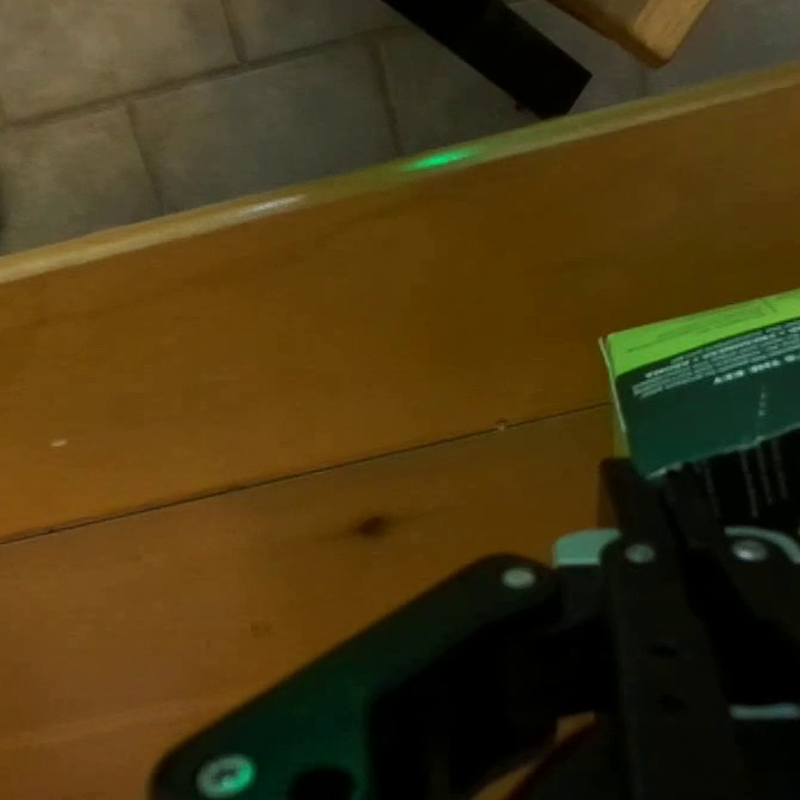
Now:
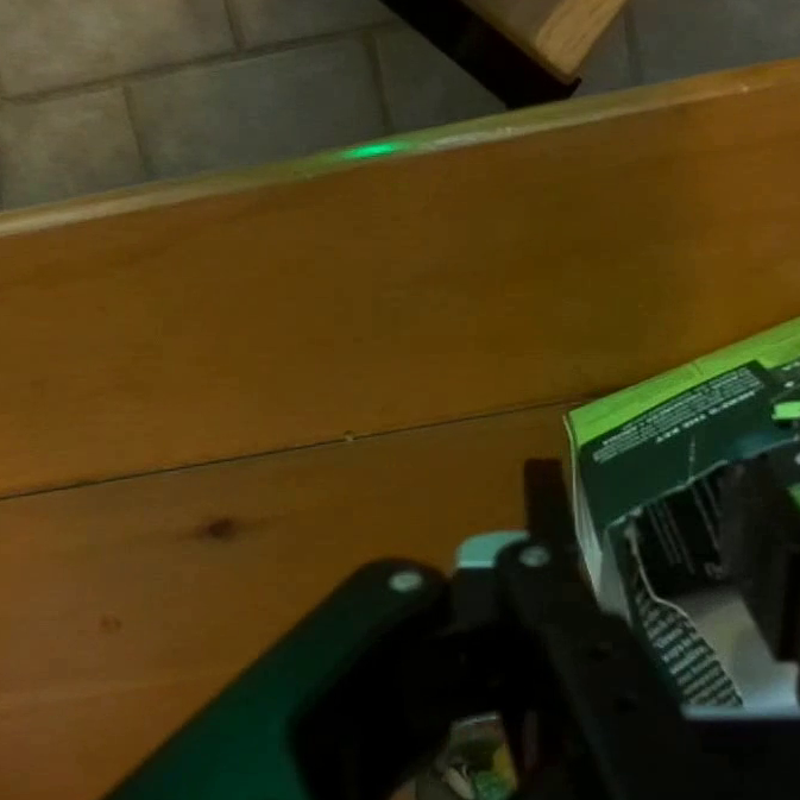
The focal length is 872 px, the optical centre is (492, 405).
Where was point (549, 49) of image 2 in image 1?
[648, 34]
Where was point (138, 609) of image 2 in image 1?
[289, 613]
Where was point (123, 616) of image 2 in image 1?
[273, 621]
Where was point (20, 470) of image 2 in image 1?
[170, 479]
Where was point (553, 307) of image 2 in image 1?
[705, 284]
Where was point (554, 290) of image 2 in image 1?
[706, 268]
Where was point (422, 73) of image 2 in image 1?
[427, 76]
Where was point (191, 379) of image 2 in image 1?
[344, 378]
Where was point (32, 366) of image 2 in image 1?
[183, 374]
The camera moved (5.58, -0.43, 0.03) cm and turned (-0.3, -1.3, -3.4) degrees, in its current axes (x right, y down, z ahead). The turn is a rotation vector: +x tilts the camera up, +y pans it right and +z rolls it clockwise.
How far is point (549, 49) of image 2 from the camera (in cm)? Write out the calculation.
Match in image 1: (648, 34)
Lens distortion: small
Without the rotation = (648, 34) rotated by (0.3, 1.3, 3.4) degrees = (691, 37)
Shift in x = 691 - 549 = 142 px
Pixels from centre = 691 - 492 = 199 px
Depth = (focal length · move right - pixels from centre · move ahead) / shift = (872 · 5.58 - 199 · 0.03) / 142 = (4865.76 - 5.97) / 142 = 4859.79 / 142 = 34.2 cm
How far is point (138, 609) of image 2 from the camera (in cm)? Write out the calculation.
Match in image 1: (289, 613)
Lens distortion: small
Without the rotation = (289, 613) rotated by (0.3, 1.3, 3.4) degrees = (298, 595)
Shift in x = 298 - 138 = 160 px
Pixels from centre = 298 - 492 = -194 px
Depth = (focal length · move right - pixels from centre · move ahead) / shift = (872 · 5.58 - (-194) · 0.03) / 160 = (4865.76 - (-5.82)) / 160 = 4871.58 / 160 = 30.4 cm
